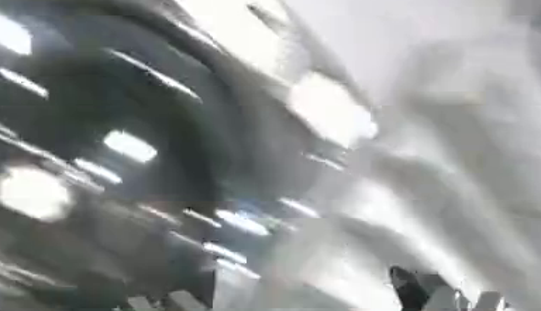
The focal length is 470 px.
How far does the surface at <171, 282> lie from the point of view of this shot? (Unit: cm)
~75.5cm
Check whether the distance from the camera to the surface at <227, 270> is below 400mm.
no
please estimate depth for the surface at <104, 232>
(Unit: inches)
~28.2in
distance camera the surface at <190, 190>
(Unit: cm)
~76.6cm
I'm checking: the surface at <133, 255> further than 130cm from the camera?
no
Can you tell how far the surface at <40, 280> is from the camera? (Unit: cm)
~68.1cm
